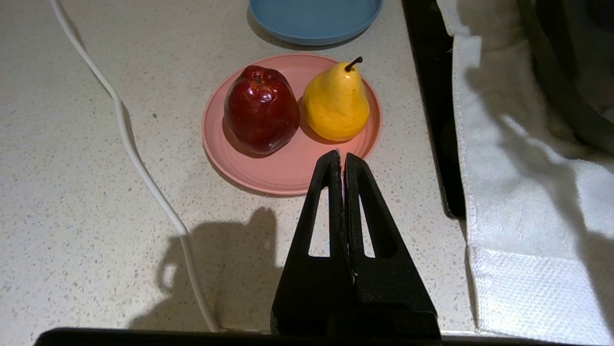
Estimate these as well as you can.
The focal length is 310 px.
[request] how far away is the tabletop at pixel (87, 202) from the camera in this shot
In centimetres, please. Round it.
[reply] 32 cm
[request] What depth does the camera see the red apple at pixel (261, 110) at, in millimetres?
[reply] 280 mm
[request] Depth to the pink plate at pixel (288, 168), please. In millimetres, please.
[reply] 332 mm
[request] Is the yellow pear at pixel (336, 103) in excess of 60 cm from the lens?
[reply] No
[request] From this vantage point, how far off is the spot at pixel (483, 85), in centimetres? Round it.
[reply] 36 cm
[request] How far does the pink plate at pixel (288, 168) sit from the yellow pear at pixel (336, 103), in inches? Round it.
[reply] 3 in
